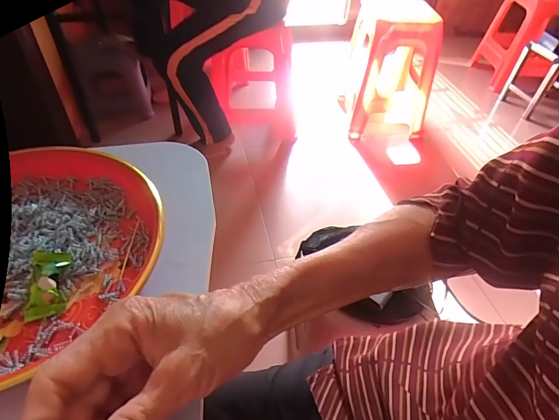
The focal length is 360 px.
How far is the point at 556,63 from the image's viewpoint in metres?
1.709

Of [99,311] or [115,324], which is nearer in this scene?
[115,324]

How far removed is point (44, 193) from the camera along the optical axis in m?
0.337

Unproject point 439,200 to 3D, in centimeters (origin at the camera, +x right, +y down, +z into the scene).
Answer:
(13.6, -0.8, 30.9)

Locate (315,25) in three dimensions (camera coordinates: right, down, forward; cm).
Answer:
(23.7, -122.1, 241.3)

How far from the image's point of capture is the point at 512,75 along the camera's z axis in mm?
1995

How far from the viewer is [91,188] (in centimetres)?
34.4

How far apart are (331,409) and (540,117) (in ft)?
7.013

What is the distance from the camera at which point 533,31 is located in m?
1.894

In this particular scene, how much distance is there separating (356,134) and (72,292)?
5.227 feet

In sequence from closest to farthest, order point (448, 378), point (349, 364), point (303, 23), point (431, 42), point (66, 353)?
point (66, 353) < point (448, 378) < point (349, 364) < point (431, 42) < point (303, 23)

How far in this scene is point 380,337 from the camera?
43.7cm

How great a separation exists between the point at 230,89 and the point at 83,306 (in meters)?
1.887

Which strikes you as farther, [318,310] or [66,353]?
[318,310]

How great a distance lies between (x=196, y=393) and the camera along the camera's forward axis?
181 mm

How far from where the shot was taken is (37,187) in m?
0.343

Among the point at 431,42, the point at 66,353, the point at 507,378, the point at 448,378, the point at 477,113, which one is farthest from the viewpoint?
the point at 477,113

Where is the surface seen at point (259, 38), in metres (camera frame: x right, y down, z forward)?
(-0.076, -0.633, 1.348)

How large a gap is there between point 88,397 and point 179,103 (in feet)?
5.127

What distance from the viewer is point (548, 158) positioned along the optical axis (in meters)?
0.232

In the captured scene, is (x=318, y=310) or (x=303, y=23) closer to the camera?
(x=318, y=310)

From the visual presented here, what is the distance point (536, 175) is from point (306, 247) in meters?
0.599

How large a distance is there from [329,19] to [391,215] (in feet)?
8.576
